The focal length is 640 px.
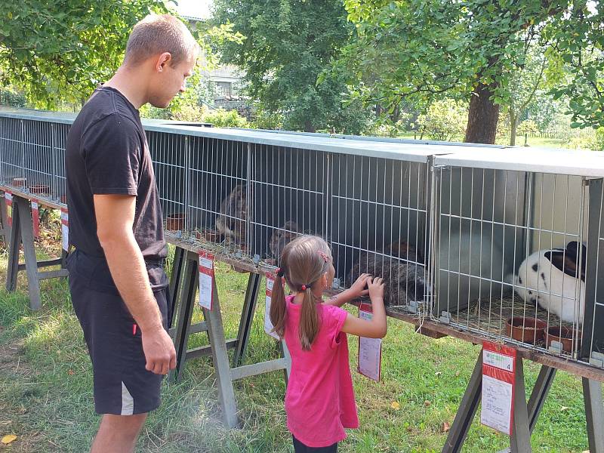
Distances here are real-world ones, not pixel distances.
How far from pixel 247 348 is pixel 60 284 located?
119 inches

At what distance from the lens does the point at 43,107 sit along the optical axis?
9.83 metres

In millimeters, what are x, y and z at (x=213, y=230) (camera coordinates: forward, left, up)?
(3980, 552, -26)

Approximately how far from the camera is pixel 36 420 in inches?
163

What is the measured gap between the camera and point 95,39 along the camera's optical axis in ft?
28.0

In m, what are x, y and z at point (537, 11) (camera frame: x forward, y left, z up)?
(7.11, -2.61, 2.39)

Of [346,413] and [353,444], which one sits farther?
[353,444]

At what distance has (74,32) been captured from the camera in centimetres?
739

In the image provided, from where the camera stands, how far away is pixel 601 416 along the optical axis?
3080 millimetres

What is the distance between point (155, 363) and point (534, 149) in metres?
2.21

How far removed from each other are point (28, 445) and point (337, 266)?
2.25m

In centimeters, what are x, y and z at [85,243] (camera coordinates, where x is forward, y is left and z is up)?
(240, 81, -6)

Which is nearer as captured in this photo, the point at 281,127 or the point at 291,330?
the point at 291,330

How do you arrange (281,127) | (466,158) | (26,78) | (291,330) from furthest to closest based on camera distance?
1. (281,127)
2. (26,78)
3. (291,330)
4. (466,158)

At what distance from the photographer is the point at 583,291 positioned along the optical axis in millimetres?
2281

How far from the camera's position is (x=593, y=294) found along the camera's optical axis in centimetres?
207

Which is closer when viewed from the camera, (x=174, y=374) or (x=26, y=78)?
(x=174, y=374)

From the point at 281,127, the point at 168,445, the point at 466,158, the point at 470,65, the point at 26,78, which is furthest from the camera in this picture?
the point at 281,127

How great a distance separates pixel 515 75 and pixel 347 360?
31.3 feet

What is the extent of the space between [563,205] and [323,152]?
1.15 meters

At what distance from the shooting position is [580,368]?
2094 millimetres

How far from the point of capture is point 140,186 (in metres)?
2.38

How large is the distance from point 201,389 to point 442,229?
8.46 feet
